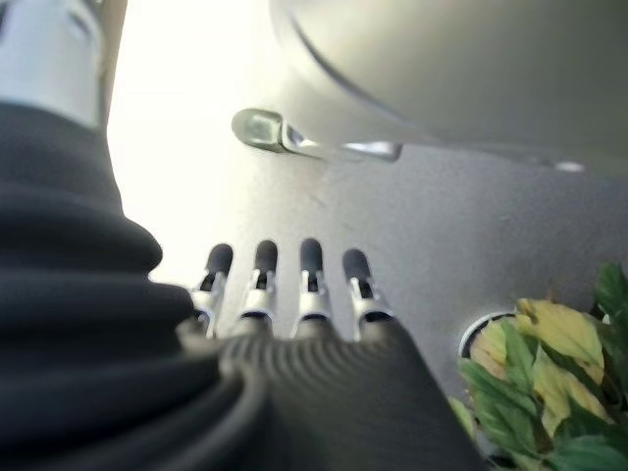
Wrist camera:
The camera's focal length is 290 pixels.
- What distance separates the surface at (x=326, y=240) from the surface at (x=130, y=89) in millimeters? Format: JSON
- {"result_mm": 410}
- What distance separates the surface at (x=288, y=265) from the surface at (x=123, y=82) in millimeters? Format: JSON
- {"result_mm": 407}
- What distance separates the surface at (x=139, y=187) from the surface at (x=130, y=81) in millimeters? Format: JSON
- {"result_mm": 164}
